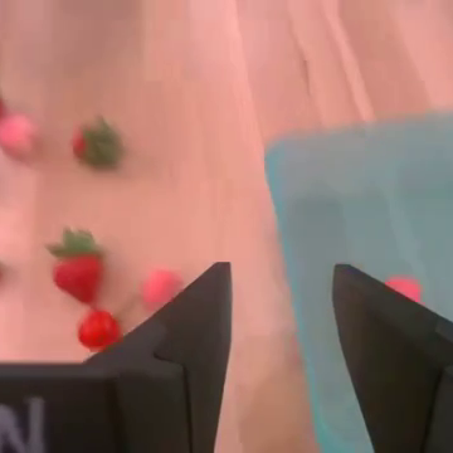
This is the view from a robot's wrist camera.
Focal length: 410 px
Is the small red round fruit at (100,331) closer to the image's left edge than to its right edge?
yes
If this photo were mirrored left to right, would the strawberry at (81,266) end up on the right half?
yes
